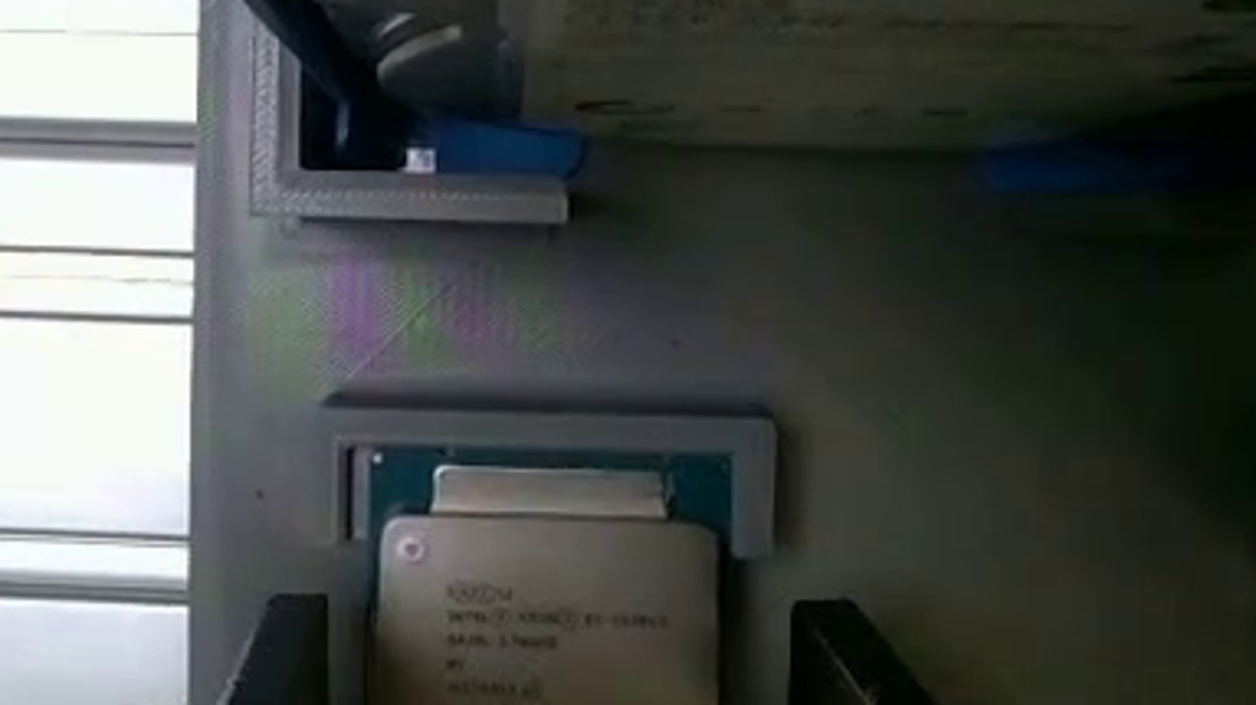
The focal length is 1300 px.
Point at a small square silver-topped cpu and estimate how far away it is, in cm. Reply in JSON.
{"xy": [542, 647], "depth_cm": 15.4}
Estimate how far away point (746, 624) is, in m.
0.168
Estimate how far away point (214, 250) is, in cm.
16.8
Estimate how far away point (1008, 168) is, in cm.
16.3
